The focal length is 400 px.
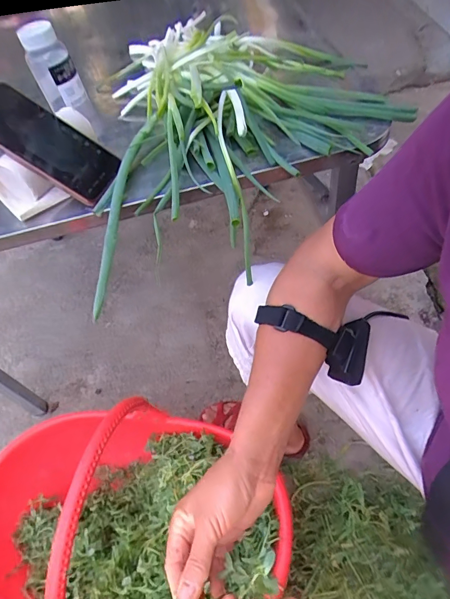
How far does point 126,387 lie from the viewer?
0.96 m

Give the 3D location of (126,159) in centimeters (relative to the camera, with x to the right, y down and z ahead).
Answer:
(-11.6, -16.5, 46.6)

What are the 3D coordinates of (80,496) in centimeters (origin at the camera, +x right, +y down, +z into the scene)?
(-18.3, 25.1, 50.3)

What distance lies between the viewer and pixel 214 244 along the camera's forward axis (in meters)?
1.24

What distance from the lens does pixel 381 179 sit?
33.9 cm

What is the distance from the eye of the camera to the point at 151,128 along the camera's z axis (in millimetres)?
480

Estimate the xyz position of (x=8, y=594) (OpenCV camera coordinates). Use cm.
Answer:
(-33.9, 46.4, 62.1)

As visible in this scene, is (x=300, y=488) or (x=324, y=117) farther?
(x=300, y=488)

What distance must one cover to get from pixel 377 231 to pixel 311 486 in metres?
0.60

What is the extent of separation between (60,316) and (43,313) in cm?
5.4

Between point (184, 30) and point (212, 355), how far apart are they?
26.59 inches

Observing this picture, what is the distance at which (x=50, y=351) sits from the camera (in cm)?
105.0

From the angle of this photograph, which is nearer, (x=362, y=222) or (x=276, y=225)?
(x=362, y=222)

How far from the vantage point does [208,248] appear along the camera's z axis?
4.058ft

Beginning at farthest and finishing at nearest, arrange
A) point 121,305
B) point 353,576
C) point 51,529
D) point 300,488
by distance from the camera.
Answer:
1. point 121,305
2. point 300,488
3. point 51,529
4. point 353,576

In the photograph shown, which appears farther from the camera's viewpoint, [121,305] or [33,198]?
[121,305]

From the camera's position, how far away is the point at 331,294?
1.361 ft

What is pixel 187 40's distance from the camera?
2.051 ft

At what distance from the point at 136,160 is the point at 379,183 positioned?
0.951 ft

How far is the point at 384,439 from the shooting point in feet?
1.50

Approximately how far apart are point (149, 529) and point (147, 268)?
0.73 meters

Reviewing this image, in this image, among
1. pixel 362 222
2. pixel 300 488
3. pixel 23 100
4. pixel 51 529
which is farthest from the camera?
pixel 300 488

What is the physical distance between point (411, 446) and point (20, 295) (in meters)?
1.11
